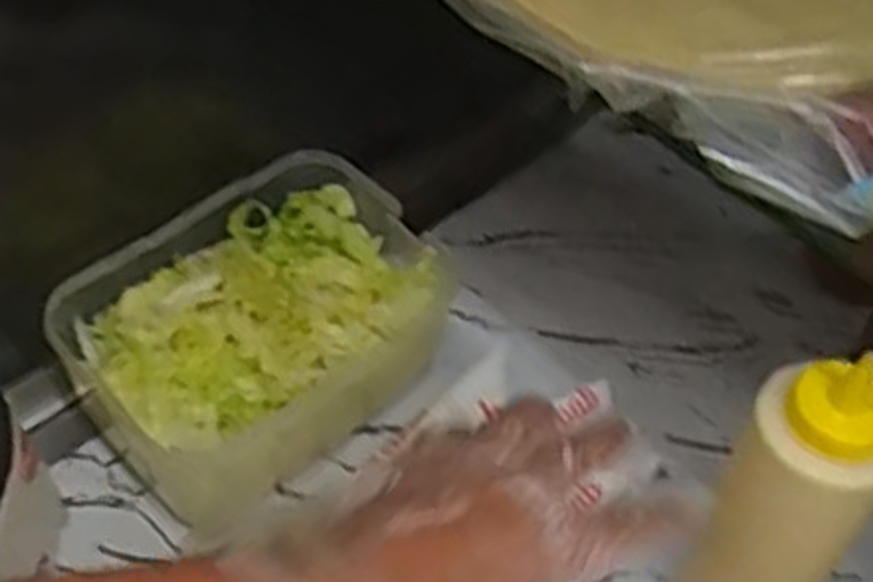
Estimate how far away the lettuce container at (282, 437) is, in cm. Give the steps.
Edges: (107, 441), (398, 200)
Real size ~ 20.9 cm
Size in pixels = sqrt((398 - 107)**2 + (441 - 200)**2) = 378 px
Focal length ~ 1180 px
Depth = focal length * real size / size in pixels = 1180 * 20.9 / 378 = 65.2 cm
